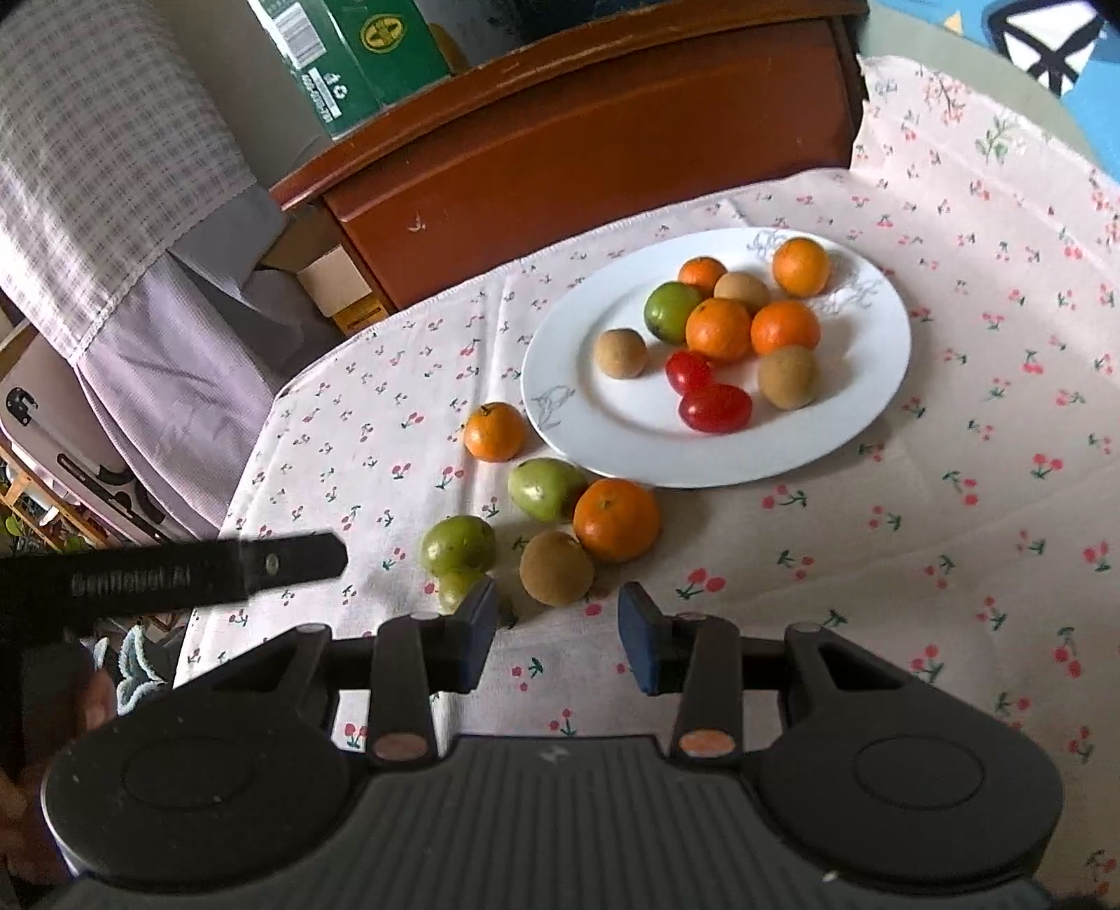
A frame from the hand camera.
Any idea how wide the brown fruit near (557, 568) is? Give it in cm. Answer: Looks like 2.9 centimetres.
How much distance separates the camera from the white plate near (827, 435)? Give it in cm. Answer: Roughly 18.4 centimetres from the viewpoint.
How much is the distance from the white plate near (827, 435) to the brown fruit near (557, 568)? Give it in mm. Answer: The distance is about 116 millimetres.
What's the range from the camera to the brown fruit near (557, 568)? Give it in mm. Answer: Its depth is about 187 millimetres.
